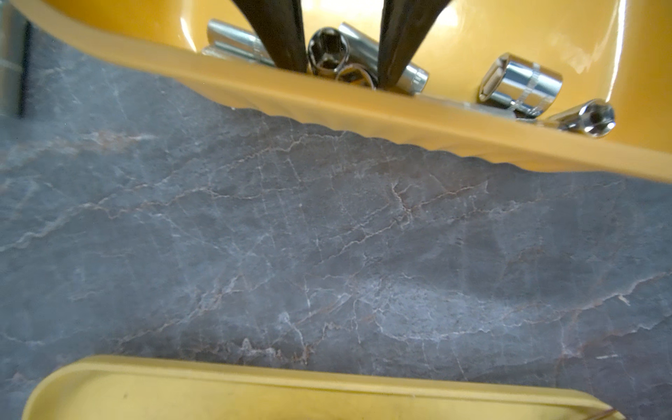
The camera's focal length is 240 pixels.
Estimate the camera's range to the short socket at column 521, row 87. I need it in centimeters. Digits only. 10.2
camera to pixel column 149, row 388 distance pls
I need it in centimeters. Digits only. 12.3
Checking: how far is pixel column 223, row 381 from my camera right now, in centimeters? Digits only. 12.3
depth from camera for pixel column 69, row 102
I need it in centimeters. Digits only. 12.0
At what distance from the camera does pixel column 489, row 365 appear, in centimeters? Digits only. 12.8
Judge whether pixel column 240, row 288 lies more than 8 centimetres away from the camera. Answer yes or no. yes
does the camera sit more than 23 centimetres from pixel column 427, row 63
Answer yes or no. no
